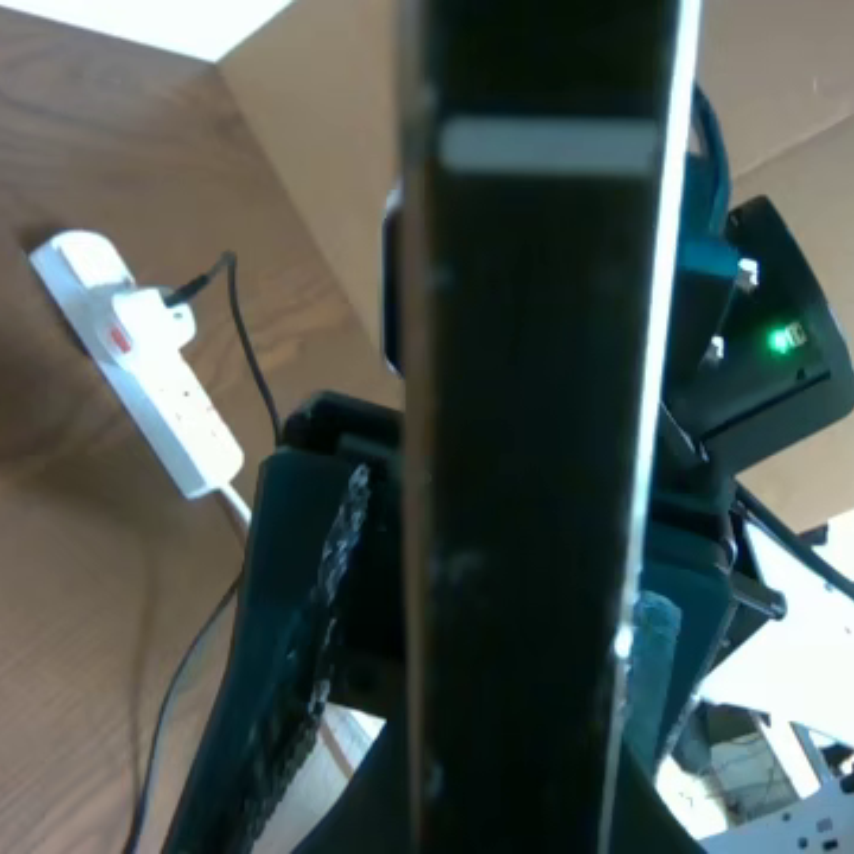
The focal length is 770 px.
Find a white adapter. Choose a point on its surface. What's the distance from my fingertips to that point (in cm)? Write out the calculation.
Where the fingertips would meet: pixel (499, 700), depth ~ 9.5 cm
White adapter: pixel (134, 330), depth ~ 51.8 cm
Forward = object depth - fingertip depth = 51.8 - 9.5 = 42.3 cm
Right of the fingertips ~ -25.1 cm
Down from the fingertips ~ -9.9 cm
Straight-line distance = sqrt(forward**2 + right**2 + down**2) = sqrt(42.3**2 + (-25.1)**2 + (-9.9)**2) = 50.2 cm
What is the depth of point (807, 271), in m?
0.206
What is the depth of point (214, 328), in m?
0.688
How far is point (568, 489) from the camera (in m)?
0.049
